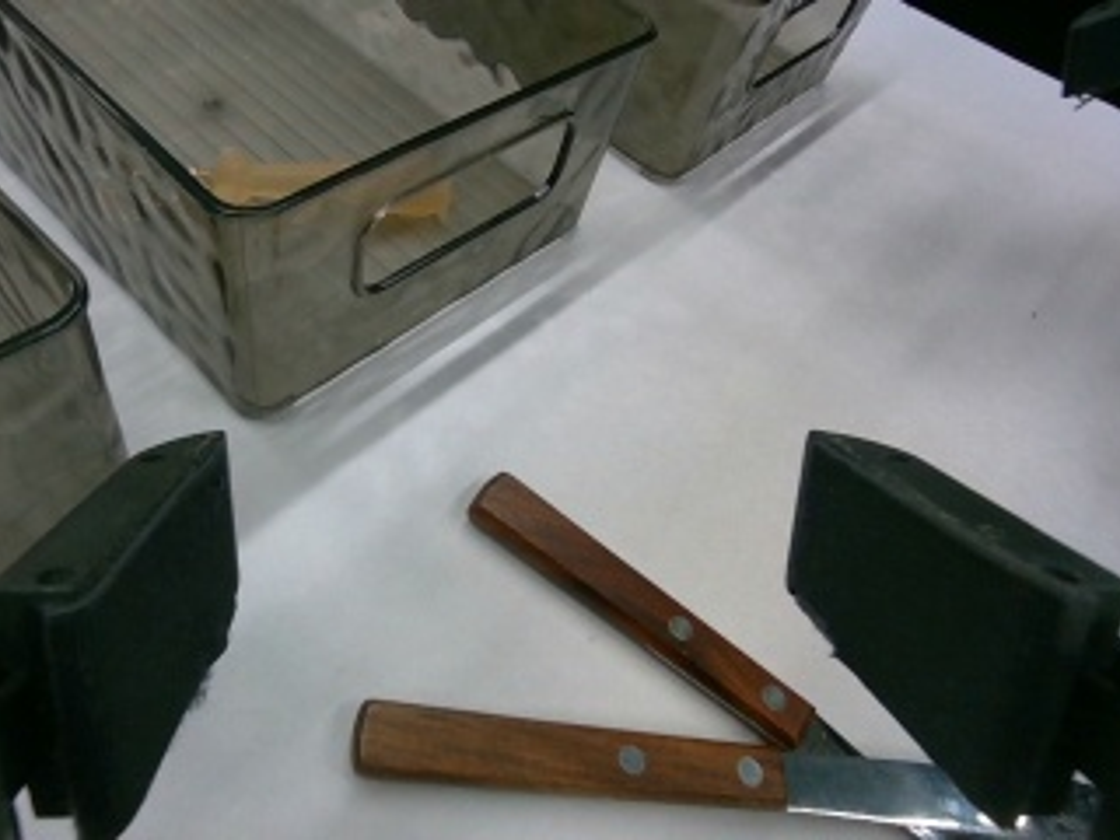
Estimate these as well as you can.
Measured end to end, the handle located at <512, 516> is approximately 10 cm.
